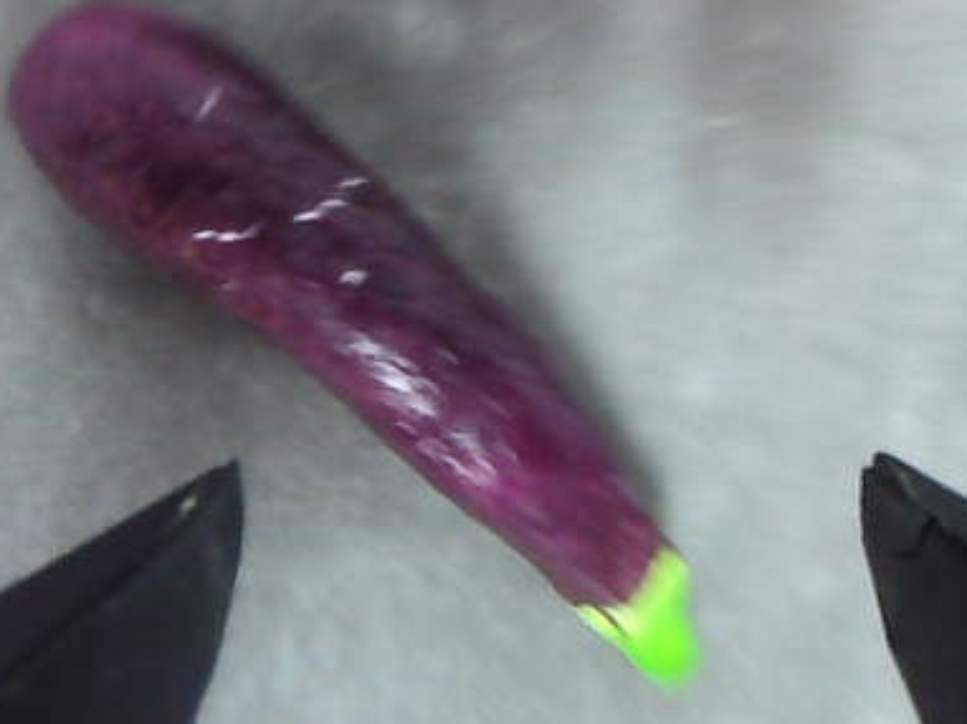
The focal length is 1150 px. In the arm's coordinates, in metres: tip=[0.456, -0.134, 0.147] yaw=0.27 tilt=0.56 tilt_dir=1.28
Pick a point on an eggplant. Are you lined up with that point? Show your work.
Eggplant: at (173, 143)
Going straight down, the gripper lands at: (405, 454)
Offset right in the image ~ -0.043 m
Offset up in the image ~ 0.057 m
Image right, in the arm's axes = (cos(yaw), sin(yaw)) = (cos(0.27), sin(0.27)) = (0.964, 0.267)
Image up, in the arm's axes = (-sin(yaw), cos(yaw)) = (-0.267, 0.964)
Move = offset right * image right + offset up * image up = -0.043 * (0.964, 0.267) + 0.057 * (-0.267, 0.964) = (-0.057, 0.043) m
Target = tip + move = (0.456, -0.134) + (-0.057, 0.043) = (0.399, -0.091) m
Distance to move = sqrt((-0.057)**2 + 0.043**2) = 0.071 m
Lined up (within 0.02 m)? 0.071 >= 0.02, so no
